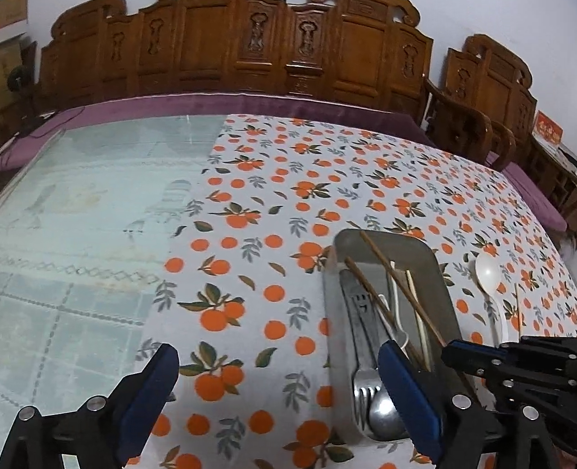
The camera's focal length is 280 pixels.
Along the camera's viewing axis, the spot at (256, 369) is twenty-two centimetres out.
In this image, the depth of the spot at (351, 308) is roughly twenty-eight centimetres.
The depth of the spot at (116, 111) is ninety-five centimetres.
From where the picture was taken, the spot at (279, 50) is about one hundred five centimetres away.
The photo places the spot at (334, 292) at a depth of twenty-six centimetres.
